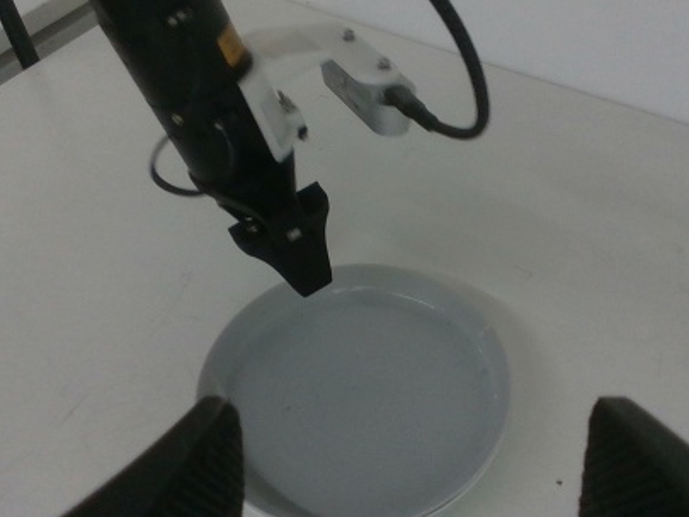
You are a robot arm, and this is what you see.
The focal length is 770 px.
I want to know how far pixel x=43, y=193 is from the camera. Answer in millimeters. 632 mm.
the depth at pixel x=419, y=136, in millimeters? 621 mm.
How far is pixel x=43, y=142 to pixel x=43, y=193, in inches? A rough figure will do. 3 in.
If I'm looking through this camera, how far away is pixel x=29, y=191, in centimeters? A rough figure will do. 64 cm.
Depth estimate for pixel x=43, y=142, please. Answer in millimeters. 680 mm.
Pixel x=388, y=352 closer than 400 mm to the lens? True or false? False.
